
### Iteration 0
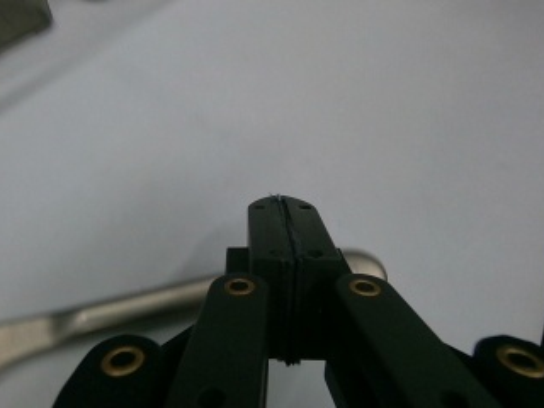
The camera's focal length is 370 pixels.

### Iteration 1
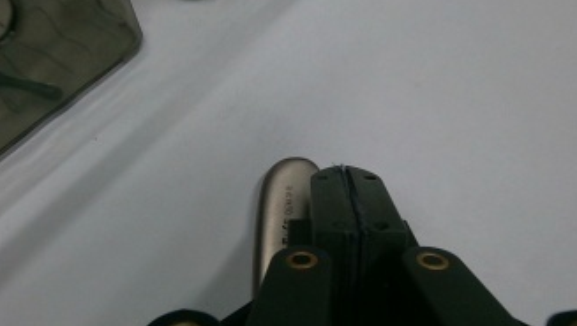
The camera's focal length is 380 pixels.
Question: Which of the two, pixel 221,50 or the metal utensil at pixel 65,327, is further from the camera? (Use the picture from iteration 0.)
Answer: pixel 221,50

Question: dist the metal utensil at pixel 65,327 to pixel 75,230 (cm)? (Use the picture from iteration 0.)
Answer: 3.6

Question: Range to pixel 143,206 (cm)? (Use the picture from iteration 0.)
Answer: 14.4

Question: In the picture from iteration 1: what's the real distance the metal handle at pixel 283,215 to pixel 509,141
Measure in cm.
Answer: 9.2

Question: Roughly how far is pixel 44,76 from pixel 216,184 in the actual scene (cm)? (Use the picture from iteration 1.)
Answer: 6.0

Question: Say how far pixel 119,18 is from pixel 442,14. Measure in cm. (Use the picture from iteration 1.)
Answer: 12.9

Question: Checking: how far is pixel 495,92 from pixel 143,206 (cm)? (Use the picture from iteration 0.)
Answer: 20.8

